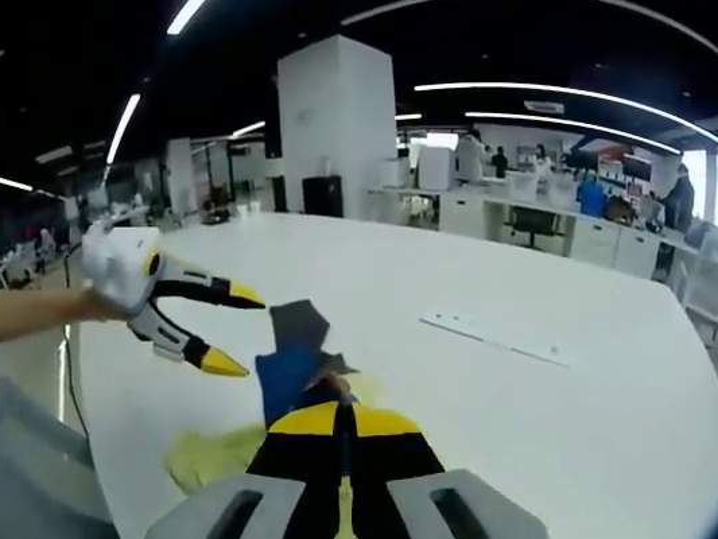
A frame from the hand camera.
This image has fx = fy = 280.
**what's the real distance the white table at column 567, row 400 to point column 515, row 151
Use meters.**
Looks like 7.399 meters.

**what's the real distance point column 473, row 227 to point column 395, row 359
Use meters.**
Looks like 2.104 meters.

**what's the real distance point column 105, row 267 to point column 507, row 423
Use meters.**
Looks like 0.447 meters.

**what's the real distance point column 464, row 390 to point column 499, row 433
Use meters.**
Looks like 0.085 meters.

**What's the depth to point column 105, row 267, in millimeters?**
166 millimeters, roughly.

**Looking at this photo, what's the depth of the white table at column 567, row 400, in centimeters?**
About 28.3 centimeters.

